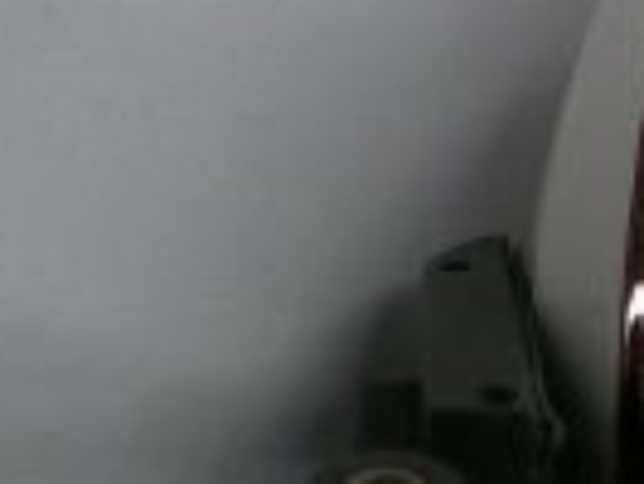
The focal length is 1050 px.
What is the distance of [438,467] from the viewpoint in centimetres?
7.1

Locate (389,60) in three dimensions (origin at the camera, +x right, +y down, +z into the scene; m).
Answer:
(0.009, -0.023, 0.138)

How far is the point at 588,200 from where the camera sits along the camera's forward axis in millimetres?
94

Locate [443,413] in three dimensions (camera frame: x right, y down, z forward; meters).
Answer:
(0.009, 0.013, 0.076)

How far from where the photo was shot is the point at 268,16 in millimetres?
126

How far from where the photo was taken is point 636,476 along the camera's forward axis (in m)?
0.078

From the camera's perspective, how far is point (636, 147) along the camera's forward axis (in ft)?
0.291

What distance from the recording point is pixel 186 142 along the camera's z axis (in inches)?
4.64

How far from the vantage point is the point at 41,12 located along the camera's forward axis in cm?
10.9

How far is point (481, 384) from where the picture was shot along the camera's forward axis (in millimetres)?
80

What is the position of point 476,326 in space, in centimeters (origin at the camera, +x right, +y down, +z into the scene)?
(1.4, 0.7, 9.1)

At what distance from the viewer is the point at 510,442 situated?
0.248 ft
